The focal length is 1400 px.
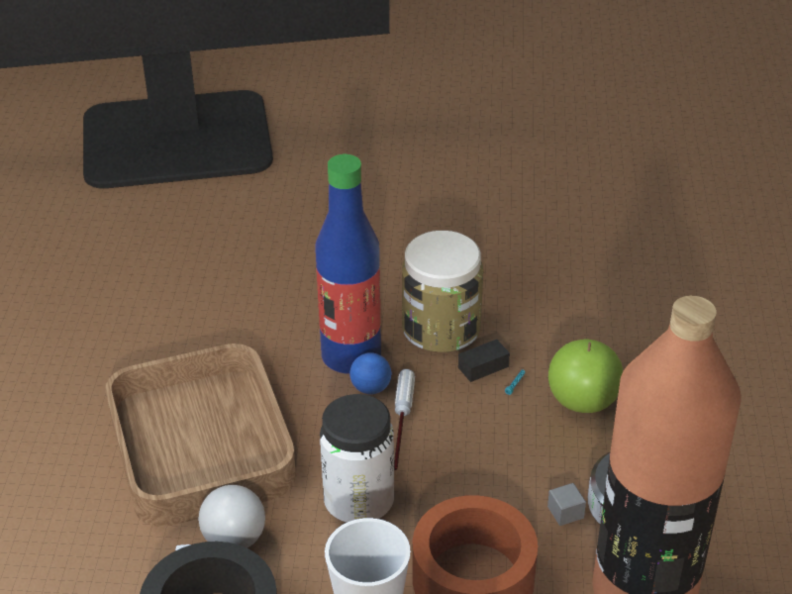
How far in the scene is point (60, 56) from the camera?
1577 mm

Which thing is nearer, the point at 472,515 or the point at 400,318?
the point at 472,515

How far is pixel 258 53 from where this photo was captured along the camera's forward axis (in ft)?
5.998

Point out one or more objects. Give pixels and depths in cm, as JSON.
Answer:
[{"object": "bottle", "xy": [667, 459], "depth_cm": 101.3}, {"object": "monitor", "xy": [164, 45], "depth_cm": 158.8}]

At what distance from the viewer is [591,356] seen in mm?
1297

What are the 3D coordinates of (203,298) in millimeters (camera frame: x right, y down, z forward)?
(-201, 2, 1461)

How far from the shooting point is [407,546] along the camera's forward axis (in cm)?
109.7

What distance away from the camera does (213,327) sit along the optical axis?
1.427 metres

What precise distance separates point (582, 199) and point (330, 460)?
54.3 centimetres

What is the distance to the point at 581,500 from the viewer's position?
1.219 m

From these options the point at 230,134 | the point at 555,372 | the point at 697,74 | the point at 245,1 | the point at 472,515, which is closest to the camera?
the point at 472,515

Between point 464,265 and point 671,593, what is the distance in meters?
0.382

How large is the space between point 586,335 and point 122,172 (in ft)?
1.887

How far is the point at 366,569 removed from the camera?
1.147 m

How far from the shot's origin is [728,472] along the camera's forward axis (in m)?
1.274

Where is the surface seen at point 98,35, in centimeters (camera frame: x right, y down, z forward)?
(-33.3, -29.3, 156.6)

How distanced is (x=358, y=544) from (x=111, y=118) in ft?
2.535

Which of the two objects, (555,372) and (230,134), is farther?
(230,134)
